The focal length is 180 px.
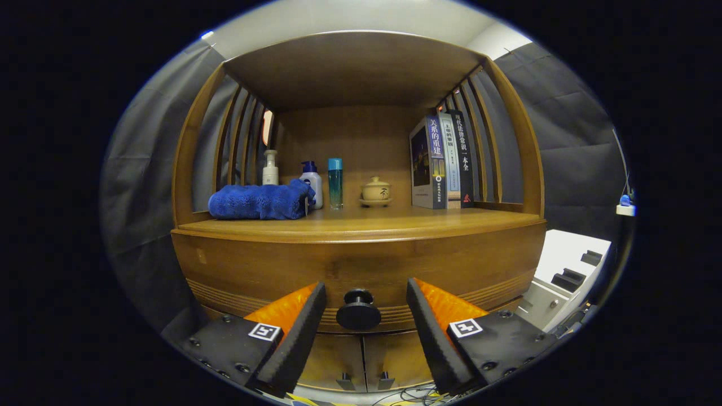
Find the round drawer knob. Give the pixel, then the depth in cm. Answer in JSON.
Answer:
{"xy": [359, 309], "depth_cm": 13.0}

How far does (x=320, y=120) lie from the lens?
56.1 cm

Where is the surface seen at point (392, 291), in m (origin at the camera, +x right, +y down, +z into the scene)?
(0.030, 0.099, 0.179)

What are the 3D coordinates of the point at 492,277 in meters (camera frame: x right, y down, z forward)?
(0.173, 0.104, 0.189)

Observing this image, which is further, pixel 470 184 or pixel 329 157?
pixel 329 157

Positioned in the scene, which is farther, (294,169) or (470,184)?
(294,169)

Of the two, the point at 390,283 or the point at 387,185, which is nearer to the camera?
the point at 390,283

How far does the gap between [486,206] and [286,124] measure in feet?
2.244

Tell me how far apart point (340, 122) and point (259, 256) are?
562 millimetres

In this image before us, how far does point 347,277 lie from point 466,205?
0.345m

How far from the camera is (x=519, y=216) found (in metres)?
0.206

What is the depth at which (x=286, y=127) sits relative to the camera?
564 millimetres

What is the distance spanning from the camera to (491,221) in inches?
7.85

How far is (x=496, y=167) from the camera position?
11.38 inches

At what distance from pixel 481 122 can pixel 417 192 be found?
286 millimetres

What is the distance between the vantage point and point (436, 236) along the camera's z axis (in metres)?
0.178

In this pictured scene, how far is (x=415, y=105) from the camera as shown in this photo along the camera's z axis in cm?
54.8

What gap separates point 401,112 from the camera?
550 millimetres
